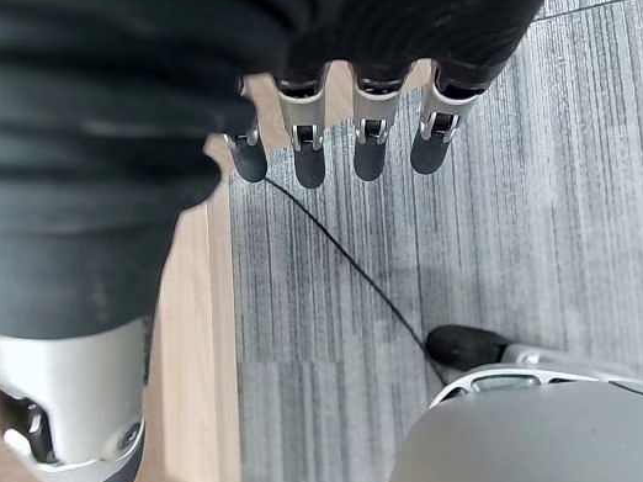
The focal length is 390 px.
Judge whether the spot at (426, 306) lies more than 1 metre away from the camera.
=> No.
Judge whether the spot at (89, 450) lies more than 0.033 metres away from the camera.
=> Yes.
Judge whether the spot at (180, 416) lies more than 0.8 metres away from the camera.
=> No.
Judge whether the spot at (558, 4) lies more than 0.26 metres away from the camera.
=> Yes.
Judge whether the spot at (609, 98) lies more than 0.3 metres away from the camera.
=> Yes.
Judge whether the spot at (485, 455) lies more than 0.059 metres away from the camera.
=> Yes.
